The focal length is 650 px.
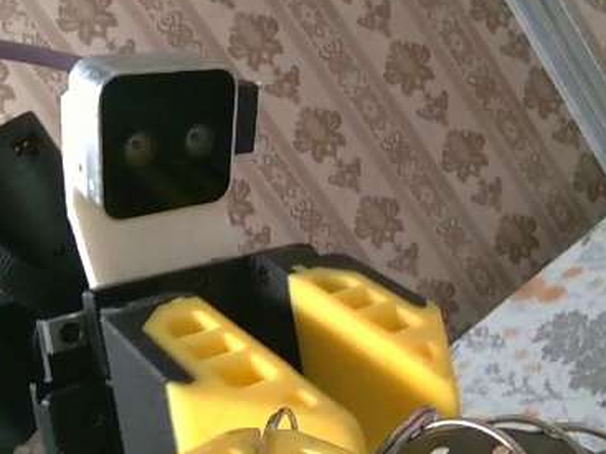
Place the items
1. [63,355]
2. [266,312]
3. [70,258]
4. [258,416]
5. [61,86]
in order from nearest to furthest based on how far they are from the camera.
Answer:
[258,416] → [63,355] → [266,312] → [70,258] → [61,86]

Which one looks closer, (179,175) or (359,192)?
(179,175)

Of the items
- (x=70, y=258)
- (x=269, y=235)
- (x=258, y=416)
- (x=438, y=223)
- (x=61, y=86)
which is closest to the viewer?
(x=258, y=416)

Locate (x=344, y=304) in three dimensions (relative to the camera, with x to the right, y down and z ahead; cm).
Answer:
(1.1, 2.0, 17.0)

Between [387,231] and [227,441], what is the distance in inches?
29.80

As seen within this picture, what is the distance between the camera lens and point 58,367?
0.174 meters

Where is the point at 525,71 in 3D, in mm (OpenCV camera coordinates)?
(289, -202, 854)

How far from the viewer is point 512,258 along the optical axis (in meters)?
0.885

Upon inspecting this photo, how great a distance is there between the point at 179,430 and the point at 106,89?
3.48 inches

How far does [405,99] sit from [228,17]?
0.792 ft

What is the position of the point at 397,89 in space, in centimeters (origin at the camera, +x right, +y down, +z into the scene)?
(11.7, -17.1, 81.2)

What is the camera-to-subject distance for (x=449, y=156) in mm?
842

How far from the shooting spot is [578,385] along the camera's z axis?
0.611m

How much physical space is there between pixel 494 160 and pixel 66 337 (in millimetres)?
761

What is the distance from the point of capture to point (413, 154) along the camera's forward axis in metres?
0.829

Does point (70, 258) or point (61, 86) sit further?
point (61, 86)

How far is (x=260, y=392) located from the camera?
0.130m

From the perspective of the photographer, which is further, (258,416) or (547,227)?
(547,227)

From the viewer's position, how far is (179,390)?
12.8cm

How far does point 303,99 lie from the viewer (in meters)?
0.783

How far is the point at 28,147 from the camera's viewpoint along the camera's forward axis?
23.5 centimetres

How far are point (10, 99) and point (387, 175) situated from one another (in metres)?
0.457

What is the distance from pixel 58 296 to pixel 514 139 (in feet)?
2.423
